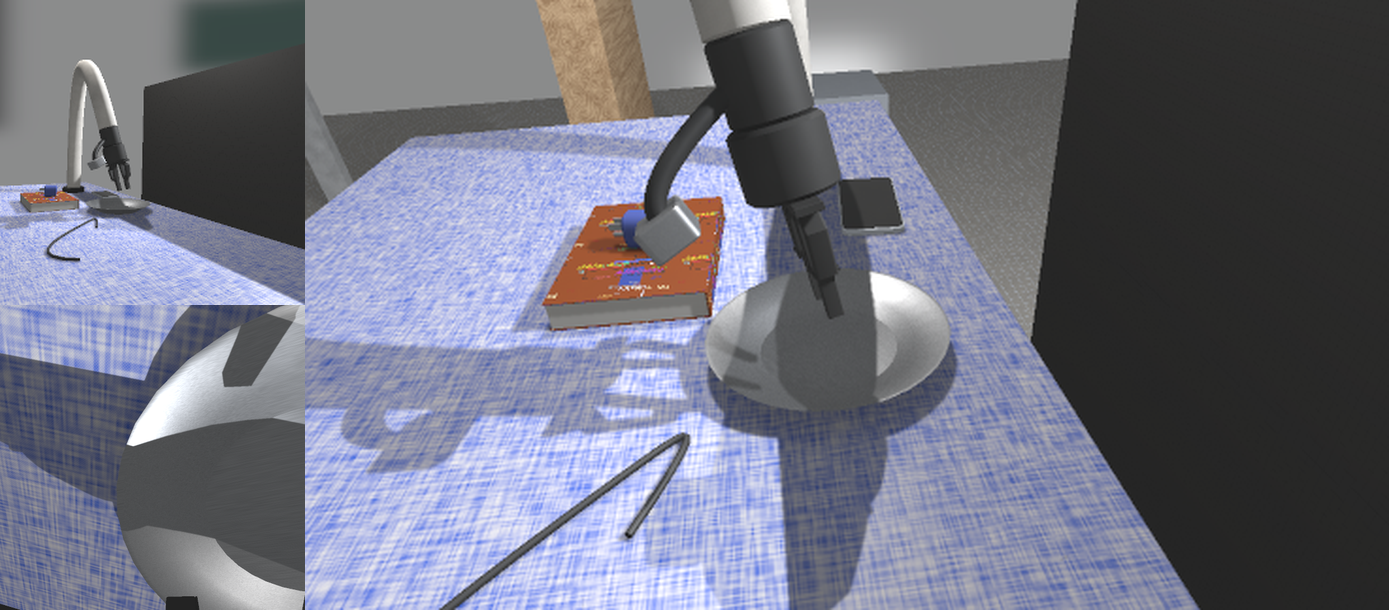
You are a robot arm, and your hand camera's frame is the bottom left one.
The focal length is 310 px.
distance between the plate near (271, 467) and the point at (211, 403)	0.045 m
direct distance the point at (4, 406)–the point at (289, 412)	0.143 m
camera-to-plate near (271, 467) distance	0.145 m
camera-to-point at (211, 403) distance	0.127 m
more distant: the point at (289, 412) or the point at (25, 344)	the point at (25, 344)
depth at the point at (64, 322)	0.141 m
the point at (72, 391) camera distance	0.157 m
